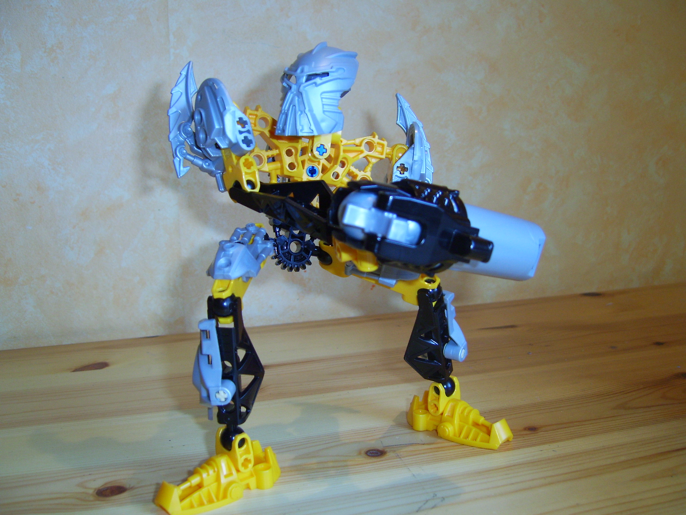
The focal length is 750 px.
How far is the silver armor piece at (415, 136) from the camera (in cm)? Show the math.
Edge pixels: (398, 93), (393, 181)
Actual span ~ 3.7 cm
Span in the image = sqrt((398 - 393)**2 + (181 - 93)**2) = 88 px
Distance from the camera = focal length * actual span / span in the image = 750 * 3.7 / 88 = 31.5 cm
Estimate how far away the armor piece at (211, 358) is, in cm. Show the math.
Edge pixels: (200, 320), (226, 405)
Actual span ~ 3.4 cm
Span in the image = sqrt((226 - 200)**2 + (405 - 320)**2) = 89 px
Distance from the camera = focal length * actual span / span in the image = 750 * 3.4 / 89 = 28.7 cm
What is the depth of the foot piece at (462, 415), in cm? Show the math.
Edge pixels: (410, 402), (512, 434)
Actual span ~ 5.1 cm
Span in the image = sqrt((512 - 410)**2 + (434 - 402)**2) = 107 px
Distance from the camera = focal length * actual span / span in the image = 750 * 5.1 / 107 = 35.7 cm
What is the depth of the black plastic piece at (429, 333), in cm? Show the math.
Edge pixels: (439, 286), (450, 393)
Actual span ~ 4.9 cm
Span in the image = sqrt((450 - 439)**2 + (393 - 286)**2) = 108 px
Distance from the camera = focal length * actual span / span in the image = 750 * 4.9 / 108 = 34.0 cm
